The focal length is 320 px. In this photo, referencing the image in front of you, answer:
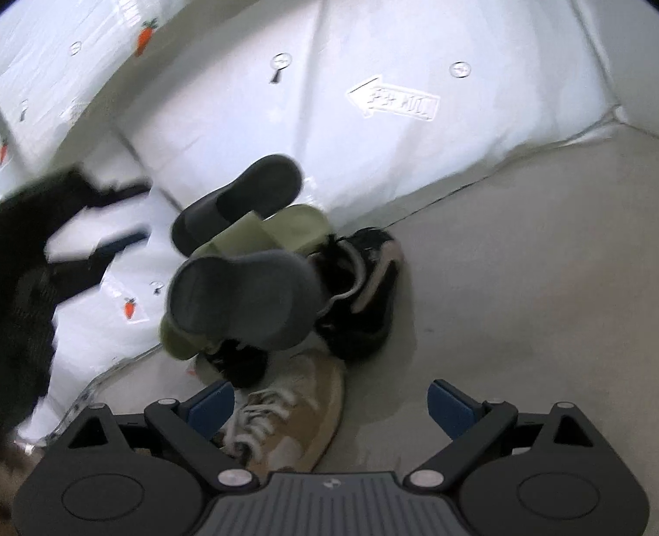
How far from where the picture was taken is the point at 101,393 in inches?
29.69

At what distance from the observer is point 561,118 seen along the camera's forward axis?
1.413 feet

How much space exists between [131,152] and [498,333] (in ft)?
2.027

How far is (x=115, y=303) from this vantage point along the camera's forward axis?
649 mm

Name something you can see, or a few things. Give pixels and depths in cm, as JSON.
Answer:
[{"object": "white sheet", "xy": [418, 165], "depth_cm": 51.5}, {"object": "green slide", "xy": [288, 226], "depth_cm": 52.5}]

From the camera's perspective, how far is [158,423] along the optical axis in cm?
6.9

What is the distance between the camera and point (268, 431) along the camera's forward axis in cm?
22.4

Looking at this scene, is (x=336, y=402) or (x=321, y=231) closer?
(x=336, y=402)

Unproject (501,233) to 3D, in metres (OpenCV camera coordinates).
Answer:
(0.215, -0.048, 0.368)

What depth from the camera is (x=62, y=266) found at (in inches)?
7.44

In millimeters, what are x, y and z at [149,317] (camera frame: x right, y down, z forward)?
(-423, 107, 672)

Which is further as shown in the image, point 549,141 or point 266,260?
point 549,141

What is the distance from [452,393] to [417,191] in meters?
0.475

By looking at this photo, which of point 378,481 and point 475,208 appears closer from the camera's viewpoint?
point 378,481

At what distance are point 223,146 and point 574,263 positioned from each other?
523mm

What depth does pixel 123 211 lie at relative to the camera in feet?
1.760

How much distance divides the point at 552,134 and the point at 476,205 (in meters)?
0.241

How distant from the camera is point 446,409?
107 millimetres
